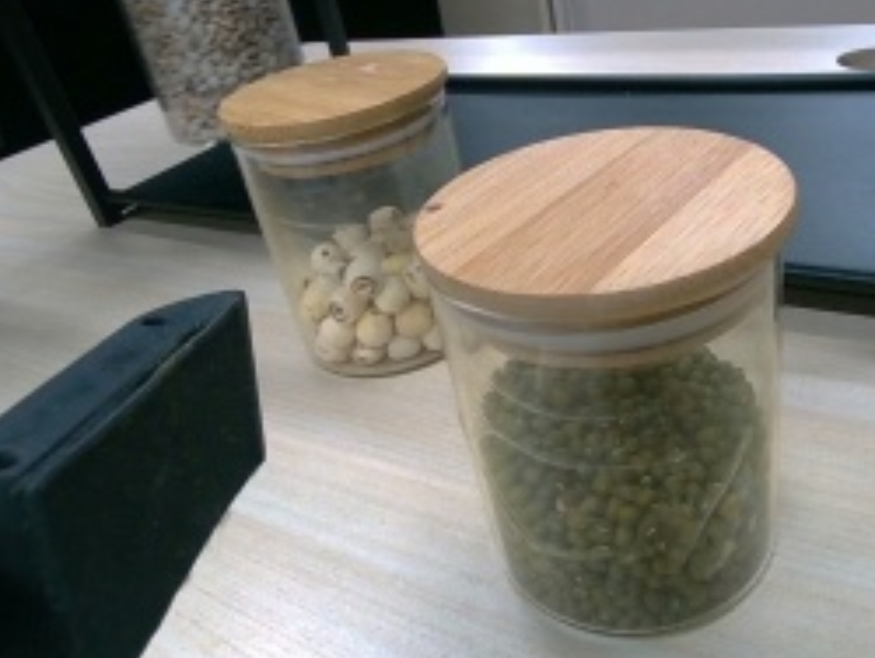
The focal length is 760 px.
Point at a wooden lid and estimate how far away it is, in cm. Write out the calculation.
Location: (607, 225)
Edges: (423, 261), (795, 194)
Span in the image = √((795 - 423)² + (261 - 194)²) = 378 px
Actual span ≈ 6.4 cm
Distance = focal length × actual span / span in the image = 760 × 6.4 / 378 = 12.9 cm
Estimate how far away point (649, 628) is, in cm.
15.2
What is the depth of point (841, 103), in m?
0.388
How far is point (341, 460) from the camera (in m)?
0.210
